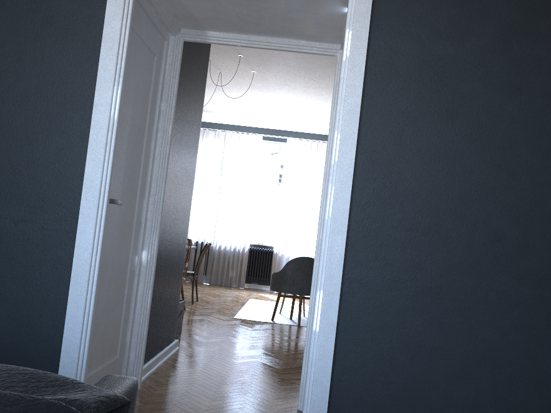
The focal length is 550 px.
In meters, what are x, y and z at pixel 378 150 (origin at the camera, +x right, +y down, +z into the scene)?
(0.45, -0.25, 2.43)

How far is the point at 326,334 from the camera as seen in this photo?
237cm

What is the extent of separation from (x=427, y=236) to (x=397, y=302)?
12.4 inches

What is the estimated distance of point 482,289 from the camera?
7.78 feet

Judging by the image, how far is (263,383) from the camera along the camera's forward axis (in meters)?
3.80

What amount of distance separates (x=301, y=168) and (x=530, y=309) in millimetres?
7680

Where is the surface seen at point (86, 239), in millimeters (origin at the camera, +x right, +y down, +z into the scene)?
(-828, 144, 2442)

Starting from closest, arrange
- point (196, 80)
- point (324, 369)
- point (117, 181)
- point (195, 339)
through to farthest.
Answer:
1. point (324, 369)
2. point (117, 181)
3. point (196, 80)
4. point (195, 339)

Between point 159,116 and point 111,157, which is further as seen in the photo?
point 159,116

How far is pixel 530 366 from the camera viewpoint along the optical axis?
7.68 feet

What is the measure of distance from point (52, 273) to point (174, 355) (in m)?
2.04

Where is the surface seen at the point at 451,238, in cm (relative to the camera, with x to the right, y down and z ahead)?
(77, 14, 239)

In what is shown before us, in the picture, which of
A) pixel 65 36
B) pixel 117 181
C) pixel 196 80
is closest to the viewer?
pixel 65 36

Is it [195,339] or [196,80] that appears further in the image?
[195,339]

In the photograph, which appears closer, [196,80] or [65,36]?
[65,36]

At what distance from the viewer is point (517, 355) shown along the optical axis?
2.35 m

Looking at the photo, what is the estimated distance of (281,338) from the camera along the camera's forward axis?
553 centimetres

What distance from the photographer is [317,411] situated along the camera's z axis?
92.4 inches

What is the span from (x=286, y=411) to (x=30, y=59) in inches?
91.5

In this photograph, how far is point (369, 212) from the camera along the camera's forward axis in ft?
7.91

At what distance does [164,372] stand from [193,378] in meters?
0.23

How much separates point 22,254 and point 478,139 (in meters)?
2.08

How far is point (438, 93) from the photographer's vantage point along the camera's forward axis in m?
2.43
